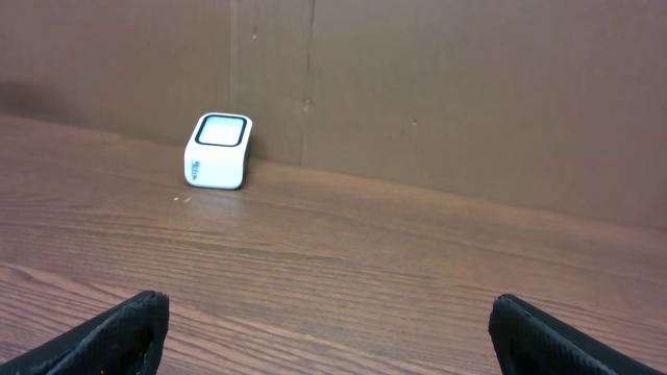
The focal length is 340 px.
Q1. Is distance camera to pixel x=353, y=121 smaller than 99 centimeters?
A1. yes

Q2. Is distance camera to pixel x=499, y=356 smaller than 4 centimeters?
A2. no

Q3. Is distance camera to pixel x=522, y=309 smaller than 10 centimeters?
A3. yes

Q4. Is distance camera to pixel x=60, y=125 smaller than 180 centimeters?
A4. yes

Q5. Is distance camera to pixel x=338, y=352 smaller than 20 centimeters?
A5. no

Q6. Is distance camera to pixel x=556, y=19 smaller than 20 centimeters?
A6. no

